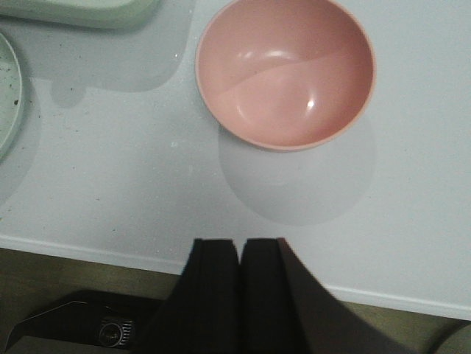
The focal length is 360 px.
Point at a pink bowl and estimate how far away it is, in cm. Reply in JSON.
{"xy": [285, 66], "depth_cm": 31.4}
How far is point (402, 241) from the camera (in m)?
0.299
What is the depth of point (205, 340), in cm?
7.0
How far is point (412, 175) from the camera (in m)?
0.313
